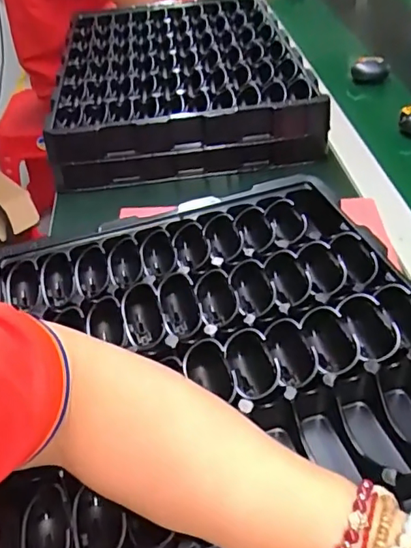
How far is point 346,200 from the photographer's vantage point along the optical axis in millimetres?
546

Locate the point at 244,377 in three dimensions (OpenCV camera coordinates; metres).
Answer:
(0.029, 0.078, 0.400)

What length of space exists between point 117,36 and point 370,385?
664mm

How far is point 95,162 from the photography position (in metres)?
0.590

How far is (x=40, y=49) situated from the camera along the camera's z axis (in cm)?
103.2

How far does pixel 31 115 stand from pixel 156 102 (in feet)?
2.153

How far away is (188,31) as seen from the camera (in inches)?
32.26

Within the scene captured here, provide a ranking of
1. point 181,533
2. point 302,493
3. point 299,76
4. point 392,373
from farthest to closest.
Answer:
point 299,76
point 392,373
point 181,533
point 302,493

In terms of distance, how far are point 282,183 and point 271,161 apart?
4.39 inches

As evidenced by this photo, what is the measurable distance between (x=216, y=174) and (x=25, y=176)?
31.52 inches

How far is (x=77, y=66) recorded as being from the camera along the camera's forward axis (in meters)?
0.749

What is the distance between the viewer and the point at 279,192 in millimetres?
518

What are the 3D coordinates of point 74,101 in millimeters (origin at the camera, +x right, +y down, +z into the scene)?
(-167, -219, 650)

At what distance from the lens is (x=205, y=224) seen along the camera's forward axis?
503 mm

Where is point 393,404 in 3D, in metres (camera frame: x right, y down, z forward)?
(0.136, 0.094, 0.388)

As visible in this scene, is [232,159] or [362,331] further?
[232,159]

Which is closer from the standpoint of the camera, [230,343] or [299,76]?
[230,343]

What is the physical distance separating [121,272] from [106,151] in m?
0.166

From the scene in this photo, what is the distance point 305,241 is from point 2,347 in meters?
0.302

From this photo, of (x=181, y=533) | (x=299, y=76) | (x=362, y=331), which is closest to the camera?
(x=181, y=533)

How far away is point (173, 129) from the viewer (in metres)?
0.583

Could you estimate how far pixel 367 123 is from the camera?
0.826m

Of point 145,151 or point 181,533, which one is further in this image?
point 145,151
